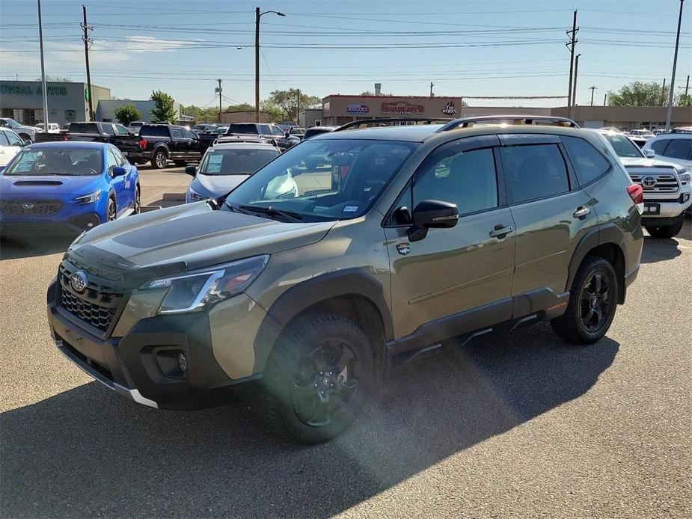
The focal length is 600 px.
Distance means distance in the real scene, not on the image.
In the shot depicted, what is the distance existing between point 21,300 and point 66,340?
10.6 ft

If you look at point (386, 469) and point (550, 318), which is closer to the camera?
point (386, 469)

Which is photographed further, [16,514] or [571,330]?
[571,330]

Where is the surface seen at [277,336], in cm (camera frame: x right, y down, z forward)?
(-35, 39, 305)

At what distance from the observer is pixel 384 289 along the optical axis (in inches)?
137

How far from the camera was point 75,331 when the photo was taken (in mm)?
3232

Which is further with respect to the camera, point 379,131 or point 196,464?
point 379,131

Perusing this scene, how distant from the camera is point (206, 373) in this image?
2879 mm

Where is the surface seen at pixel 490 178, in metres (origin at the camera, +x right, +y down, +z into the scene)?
(1.01, -0.57, 4.19)

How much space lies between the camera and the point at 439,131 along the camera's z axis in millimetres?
4078

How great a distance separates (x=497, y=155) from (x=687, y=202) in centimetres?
794

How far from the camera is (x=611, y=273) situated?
16.6ft

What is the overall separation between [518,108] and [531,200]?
68.4m

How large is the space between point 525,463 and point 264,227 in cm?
196

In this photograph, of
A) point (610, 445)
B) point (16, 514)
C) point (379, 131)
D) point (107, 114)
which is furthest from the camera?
point (107, 114)

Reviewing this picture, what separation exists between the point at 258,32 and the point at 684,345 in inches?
1437

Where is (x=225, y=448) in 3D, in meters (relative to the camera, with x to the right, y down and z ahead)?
(-0.68, 1.06, 3.36)

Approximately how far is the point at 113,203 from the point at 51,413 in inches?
241

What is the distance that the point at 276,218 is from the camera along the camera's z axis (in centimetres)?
372

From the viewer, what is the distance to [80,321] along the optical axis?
3.27 meters

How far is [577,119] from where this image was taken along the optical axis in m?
72.7

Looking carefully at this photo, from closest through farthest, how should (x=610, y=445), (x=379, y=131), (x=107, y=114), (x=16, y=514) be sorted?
(x=16, y=514), (x=610, y=445), (x=379, y=131), (x=107, y=114)

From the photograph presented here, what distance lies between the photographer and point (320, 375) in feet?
10.9
